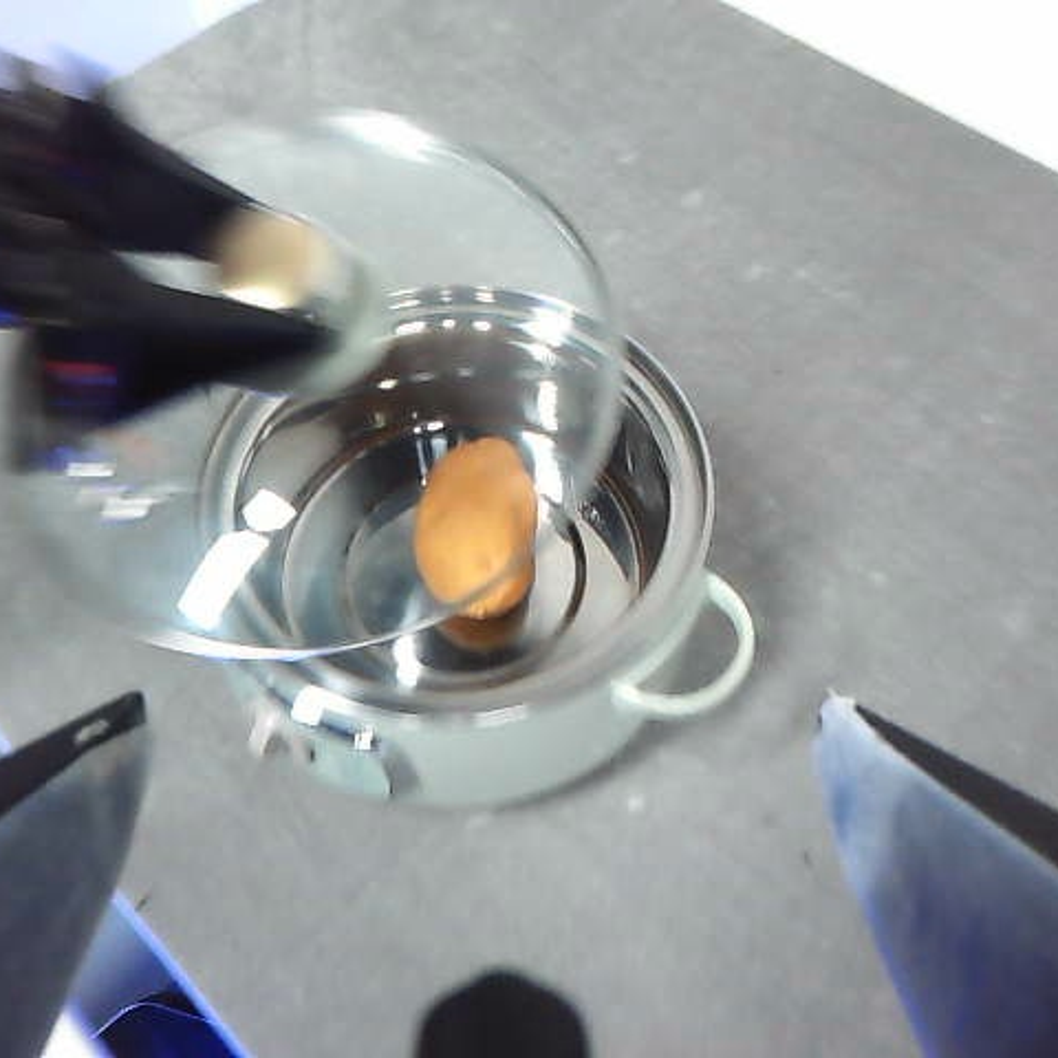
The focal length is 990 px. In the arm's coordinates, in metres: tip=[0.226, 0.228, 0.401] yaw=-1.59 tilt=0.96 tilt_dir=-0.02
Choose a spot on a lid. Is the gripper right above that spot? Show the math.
Lid: pixel (241, 523)
Where the gripper would land: (471, 1051)
Offset right in the image ≈ -0.114 m
Offset up in the image ≈ 0.209 m
Image right, in the arm's axes = (cos(yaw), sin(yaw)) = (cos(-1.59), sin(-1.59)) = (-0.019, -1.000)
Image up, in the arm's axes = (-sin(yaw), cos(yaw)) = (1.000, -0.019)
Move = offset right * image right + offset up * image up = -0.114 * (-0.019, -1.000) + 0.209 * (1.000, -0.019) = (0.211, 0.110) m
New position = tip + move = (0.226, 0.228) + (0.211, 0.110) = (0.437, 0.338) m
Length of the move = sqrt(0.211^2 + 0.110^2) = 0.238 m
Lined up (within 0.02 m)? 0.238 >= 0.02, so no
